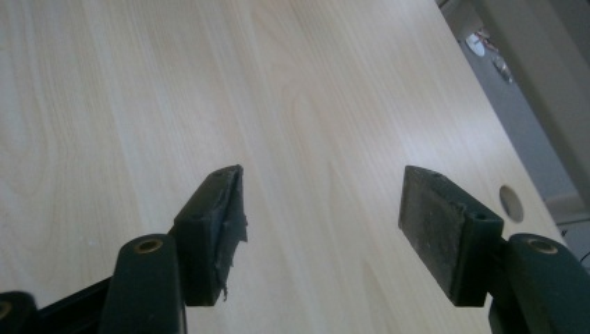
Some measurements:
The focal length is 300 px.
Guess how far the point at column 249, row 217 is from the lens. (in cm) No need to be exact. Somewhere near 21 centimeters.
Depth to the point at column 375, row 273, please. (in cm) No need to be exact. 24 centimeters, roughly.
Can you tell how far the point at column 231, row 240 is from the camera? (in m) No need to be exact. Roughly 0.09 meters from the viewpoint.
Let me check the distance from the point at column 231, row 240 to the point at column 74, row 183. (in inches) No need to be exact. About 5 inches.
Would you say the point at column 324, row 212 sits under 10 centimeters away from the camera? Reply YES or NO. NO
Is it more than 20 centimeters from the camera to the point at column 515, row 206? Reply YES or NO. YES
